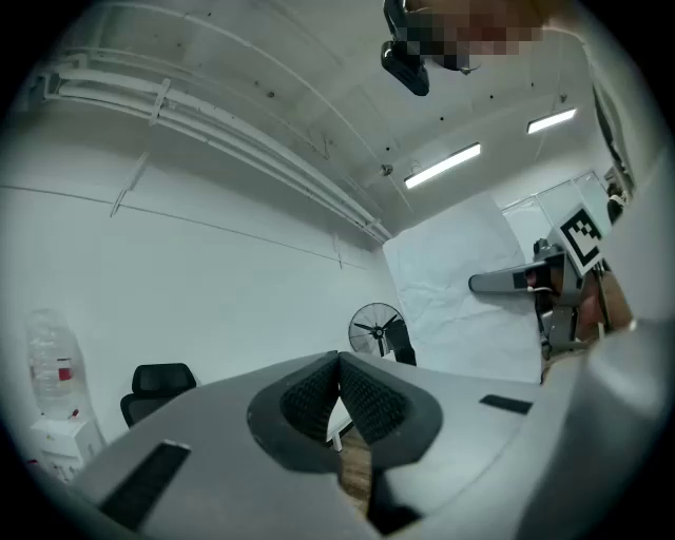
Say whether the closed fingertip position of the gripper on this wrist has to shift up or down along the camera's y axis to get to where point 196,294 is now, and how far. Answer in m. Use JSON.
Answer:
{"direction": "down", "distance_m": 0.102}

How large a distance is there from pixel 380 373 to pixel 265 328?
4.419 ft

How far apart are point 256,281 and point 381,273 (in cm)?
277.8

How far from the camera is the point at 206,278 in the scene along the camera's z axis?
96.6 centimetres

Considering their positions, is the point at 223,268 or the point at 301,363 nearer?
the point at 301,363

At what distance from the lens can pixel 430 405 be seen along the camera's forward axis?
0.045m

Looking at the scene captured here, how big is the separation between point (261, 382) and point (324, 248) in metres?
2.240

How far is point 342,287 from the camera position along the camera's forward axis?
7.439 feet

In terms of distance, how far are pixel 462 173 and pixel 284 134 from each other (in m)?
3.421

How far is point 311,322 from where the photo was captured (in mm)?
1610

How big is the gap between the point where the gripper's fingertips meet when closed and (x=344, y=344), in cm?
194.5

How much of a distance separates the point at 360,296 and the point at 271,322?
1.598 meters

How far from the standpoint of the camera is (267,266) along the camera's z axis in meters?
1.436

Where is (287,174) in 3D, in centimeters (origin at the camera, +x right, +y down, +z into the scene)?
(-50.2, -100.5, 144.5)

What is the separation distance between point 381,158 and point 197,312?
342.1cm

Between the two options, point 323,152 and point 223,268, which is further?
point 323,152

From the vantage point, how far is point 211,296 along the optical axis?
3.146ft

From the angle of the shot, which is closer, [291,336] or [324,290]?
[291,336]

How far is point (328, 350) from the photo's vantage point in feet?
5.342

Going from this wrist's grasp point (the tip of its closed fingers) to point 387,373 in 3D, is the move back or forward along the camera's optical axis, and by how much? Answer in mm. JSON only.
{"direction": "back", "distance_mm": 35}

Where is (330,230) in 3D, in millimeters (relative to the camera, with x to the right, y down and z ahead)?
(-96, -702, 2611)

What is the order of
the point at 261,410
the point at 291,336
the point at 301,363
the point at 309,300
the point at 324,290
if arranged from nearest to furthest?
1. the point at 261,410
2. the point at 301,363
3. the point at 291,336
4. the point at 309,300
5. the point at 324,290

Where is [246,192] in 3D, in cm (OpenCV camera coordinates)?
(-98.6, -87.6, 150.0)

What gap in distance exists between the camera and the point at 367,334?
207.8 centimetres

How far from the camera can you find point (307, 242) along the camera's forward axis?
202.7cm

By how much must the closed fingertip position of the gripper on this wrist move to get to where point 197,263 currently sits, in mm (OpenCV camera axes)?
(-1019, -120, 834)

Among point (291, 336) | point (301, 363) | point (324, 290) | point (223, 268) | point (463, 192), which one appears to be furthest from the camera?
point (463, 192)
